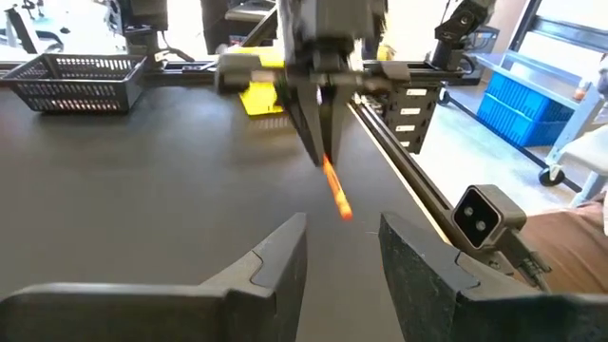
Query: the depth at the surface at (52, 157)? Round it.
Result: 0.4 meters
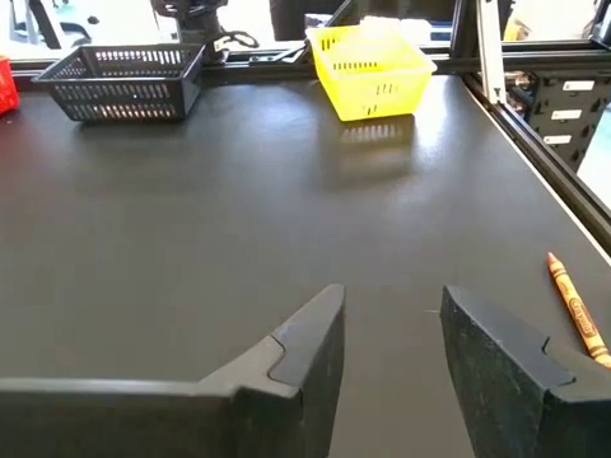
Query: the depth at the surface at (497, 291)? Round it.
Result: 0.3 meters
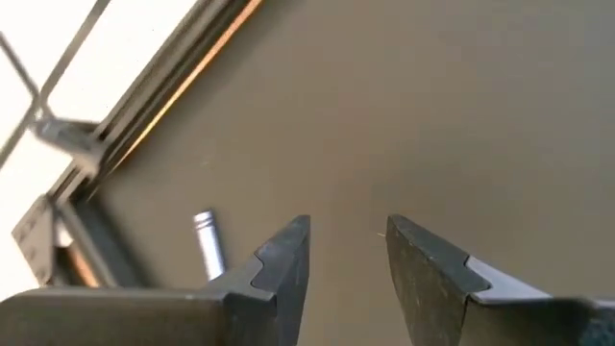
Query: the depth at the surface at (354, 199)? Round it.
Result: 0.2 meters
